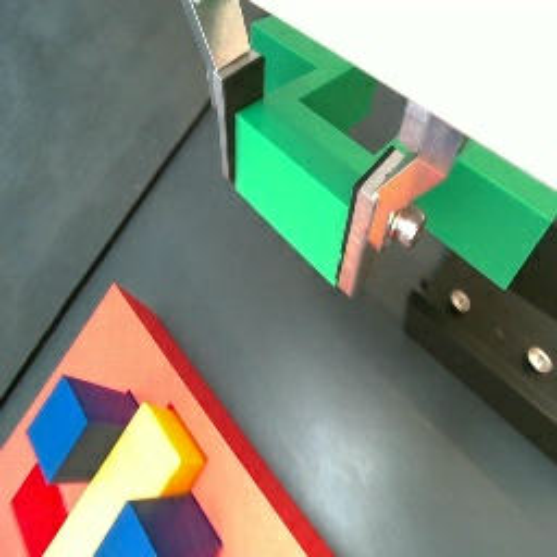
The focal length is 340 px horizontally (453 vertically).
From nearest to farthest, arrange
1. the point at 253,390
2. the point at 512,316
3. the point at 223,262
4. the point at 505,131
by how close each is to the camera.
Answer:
the point at 505,131
the point at 512,316
the point at 253,390
the point at 223,262

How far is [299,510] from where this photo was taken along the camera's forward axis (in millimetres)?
226

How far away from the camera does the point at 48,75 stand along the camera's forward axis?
319 mm

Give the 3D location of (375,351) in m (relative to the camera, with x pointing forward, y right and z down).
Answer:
(0.249, 0.076, 0.039)

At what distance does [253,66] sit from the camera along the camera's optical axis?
5.84 inches

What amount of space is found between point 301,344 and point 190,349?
0.098m

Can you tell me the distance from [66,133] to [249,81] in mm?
266

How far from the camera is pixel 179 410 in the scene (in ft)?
0.731

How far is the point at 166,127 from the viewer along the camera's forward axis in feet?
1.189

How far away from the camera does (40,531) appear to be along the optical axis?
228mm

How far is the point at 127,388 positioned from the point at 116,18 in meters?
0.273

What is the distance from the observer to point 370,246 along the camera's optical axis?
12.3cm

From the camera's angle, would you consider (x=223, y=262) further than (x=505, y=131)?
Yes

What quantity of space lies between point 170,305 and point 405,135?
25.6 cm

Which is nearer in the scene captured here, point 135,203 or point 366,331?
point 366,331

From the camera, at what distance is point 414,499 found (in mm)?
215

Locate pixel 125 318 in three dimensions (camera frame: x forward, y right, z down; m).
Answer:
(0.258, -0.111, 0.022)

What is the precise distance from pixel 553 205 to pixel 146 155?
0.340m

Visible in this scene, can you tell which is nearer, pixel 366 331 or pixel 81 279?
pixel 366 331

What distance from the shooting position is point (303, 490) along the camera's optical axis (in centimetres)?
23.5

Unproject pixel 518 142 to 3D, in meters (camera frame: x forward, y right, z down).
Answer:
(0.060, 0.044, -0.019)

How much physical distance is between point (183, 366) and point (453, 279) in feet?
0.670

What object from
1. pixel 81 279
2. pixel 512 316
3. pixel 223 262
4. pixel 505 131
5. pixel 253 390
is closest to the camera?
pixel 505 131
